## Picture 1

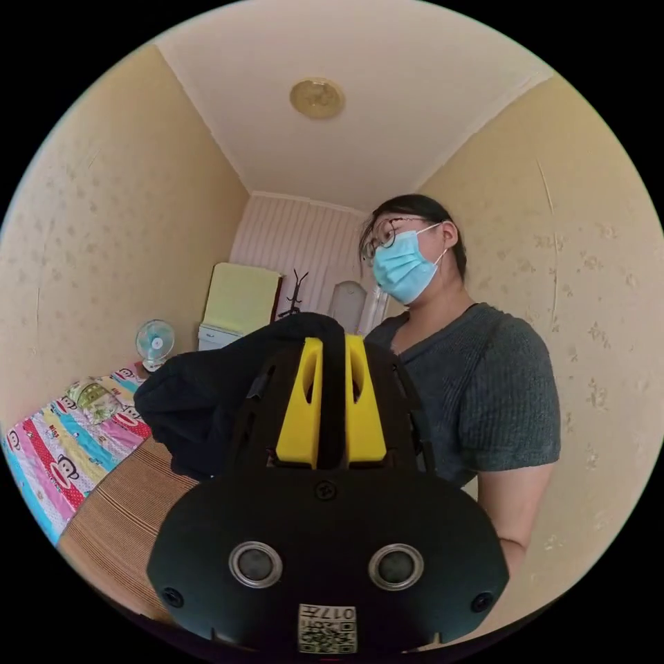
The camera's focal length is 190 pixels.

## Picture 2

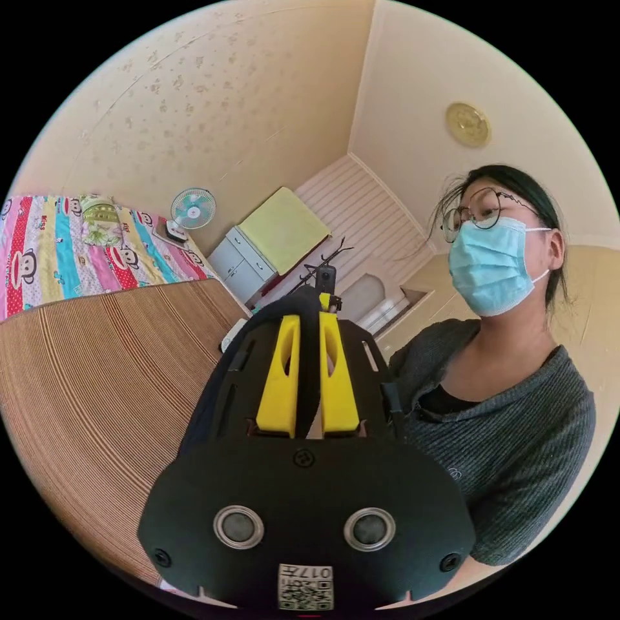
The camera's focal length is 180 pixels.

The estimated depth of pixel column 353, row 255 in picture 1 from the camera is 276 cm.
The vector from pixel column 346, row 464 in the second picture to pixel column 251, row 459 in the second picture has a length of 3 cm.
